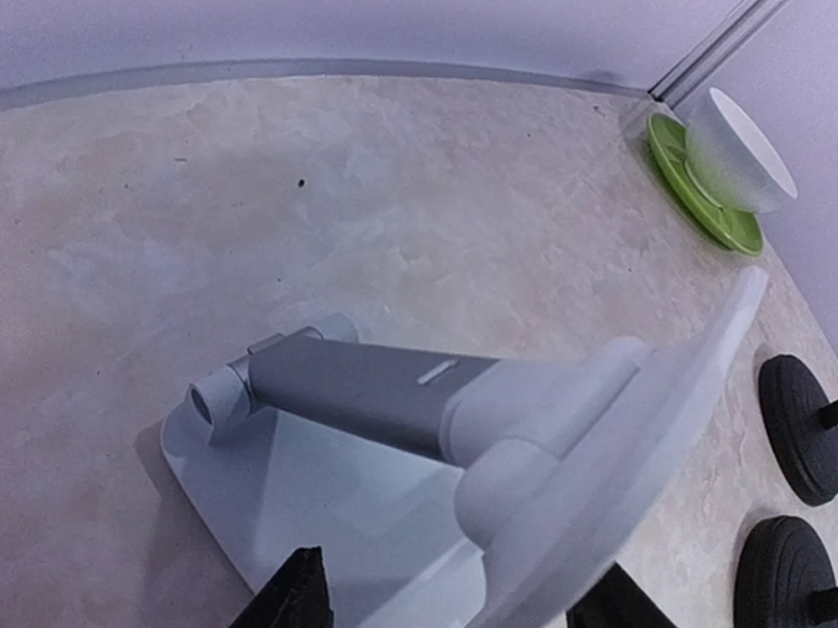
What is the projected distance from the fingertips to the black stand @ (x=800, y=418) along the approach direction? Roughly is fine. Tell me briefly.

Looks like 15 cm.

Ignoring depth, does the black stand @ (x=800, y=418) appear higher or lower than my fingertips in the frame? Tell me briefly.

The black stand @ (x=800, y=418) is higher in the frame.

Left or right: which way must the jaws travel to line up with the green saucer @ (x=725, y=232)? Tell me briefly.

Right.

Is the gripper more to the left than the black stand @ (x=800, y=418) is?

yes

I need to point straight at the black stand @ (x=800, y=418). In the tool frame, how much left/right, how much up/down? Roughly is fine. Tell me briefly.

Move 23 cm right and 10 cm down.

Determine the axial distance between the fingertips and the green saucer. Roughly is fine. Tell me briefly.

About 27 cm along the axis.

